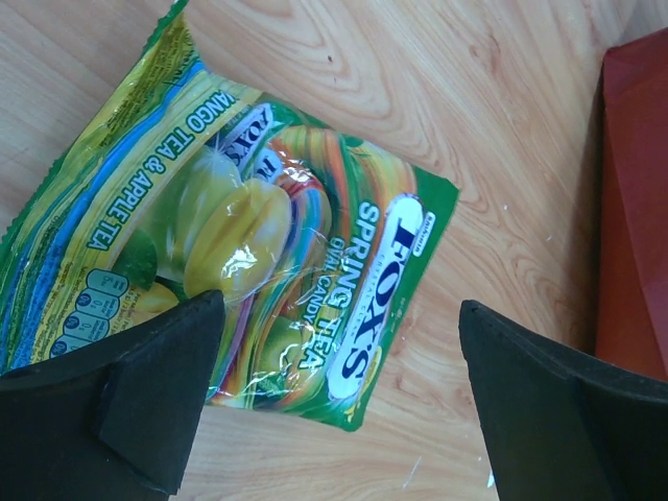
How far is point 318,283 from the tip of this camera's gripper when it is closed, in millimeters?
22

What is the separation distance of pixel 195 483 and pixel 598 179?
1.230 feet

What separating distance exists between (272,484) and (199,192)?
0.484ft

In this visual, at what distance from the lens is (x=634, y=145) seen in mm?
292

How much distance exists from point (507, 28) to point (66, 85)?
0.251 metres

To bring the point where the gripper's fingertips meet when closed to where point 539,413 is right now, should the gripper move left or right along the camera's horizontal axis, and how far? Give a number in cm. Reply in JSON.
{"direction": "right", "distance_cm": 4.4}

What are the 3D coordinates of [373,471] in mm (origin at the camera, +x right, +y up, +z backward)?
(19, -126, -236)

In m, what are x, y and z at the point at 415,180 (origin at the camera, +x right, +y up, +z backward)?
(0.037, 0.037, -0.202)

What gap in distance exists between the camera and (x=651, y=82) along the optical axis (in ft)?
0.963

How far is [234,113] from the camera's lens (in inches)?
5.74

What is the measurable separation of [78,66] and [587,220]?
369 millimetres

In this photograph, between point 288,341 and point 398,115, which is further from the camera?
point 398,115

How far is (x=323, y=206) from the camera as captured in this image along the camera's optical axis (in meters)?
0.166

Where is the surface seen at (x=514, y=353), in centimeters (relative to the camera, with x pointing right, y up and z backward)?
(4.3, -2.5, -10.2)

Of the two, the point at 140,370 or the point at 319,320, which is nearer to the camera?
the point at 140,370

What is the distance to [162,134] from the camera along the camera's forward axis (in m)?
0.135

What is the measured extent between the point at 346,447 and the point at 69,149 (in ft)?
0.624

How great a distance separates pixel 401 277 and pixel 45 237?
14.3cm

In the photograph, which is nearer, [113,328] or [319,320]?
[113,328]

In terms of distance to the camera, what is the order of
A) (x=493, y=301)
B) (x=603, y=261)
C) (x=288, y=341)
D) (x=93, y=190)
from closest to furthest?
1. (x=93, y=190)
2. (x=288, y=341)
3. (x=493, y=301)
4. (x=603, y=261)

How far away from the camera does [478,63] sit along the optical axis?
24.7cm

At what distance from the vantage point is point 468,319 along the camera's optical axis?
13.9cm

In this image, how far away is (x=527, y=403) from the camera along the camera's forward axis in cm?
9.4

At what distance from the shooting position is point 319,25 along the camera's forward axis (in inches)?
7.24

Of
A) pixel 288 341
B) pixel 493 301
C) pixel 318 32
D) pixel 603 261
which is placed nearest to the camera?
pixel 288 341

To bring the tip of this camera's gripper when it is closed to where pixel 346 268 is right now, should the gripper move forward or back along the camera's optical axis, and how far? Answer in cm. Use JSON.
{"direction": "forward", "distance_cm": 2.6}

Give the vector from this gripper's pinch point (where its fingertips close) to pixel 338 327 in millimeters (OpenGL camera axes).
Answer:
(0, -13, -27)
